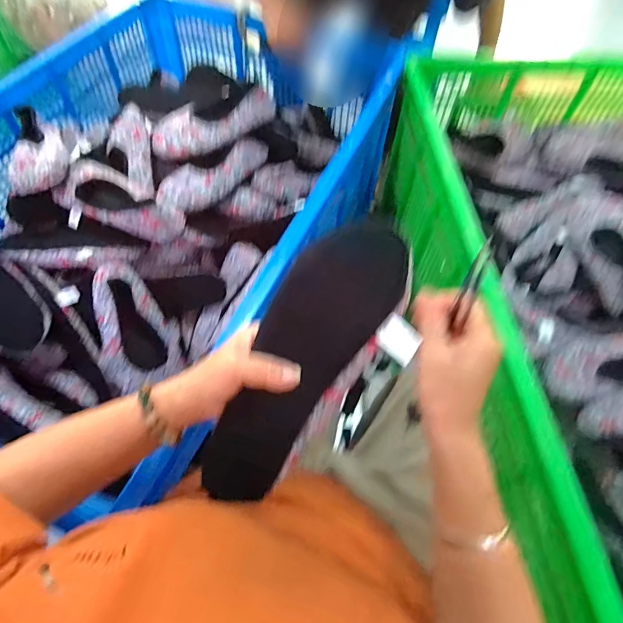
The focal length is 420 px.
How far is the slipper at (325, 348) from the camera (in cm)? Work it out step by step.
Opposite edges: (388, 225), (203, 488)
Physical size parallel to the image plane ≈ 26.7 cm
Size in pixels = √((388 - 203)² + (488 - 225)²) = 322 px
Distance from the camera = focal length · physical size / size in pixels = 420 · 26.7 / 322 = 34.8 cm
